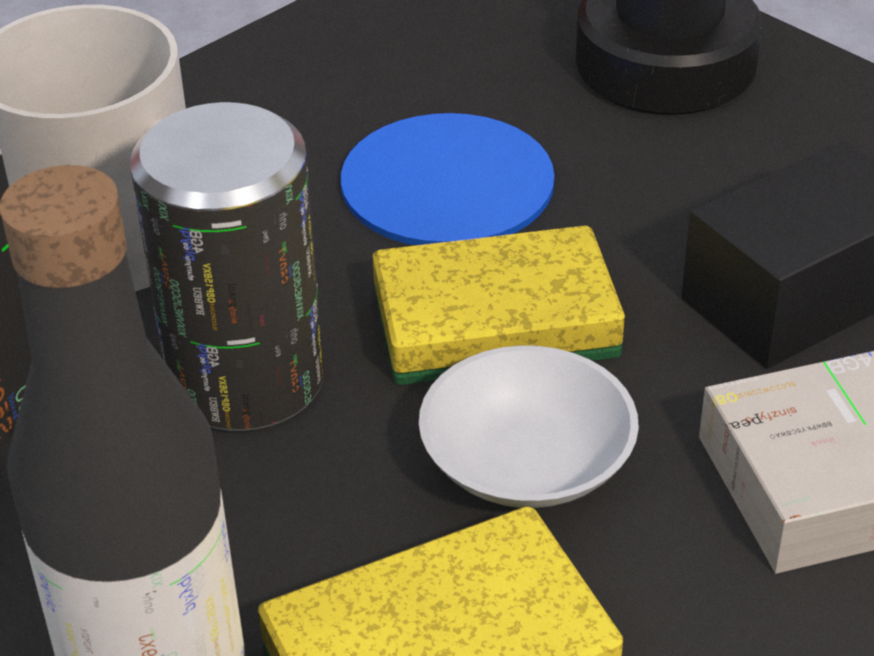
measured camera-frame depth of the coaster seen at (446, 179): 82 cm.
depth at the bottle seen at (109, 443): 47 cm.
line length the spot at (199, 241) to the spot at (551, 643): 19 cm.
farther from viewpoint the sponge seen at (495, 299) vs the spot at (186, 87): The spot at (186, 87).
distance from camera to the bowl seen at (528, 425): 70 cm.
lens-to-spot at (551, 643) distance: 59 cm.
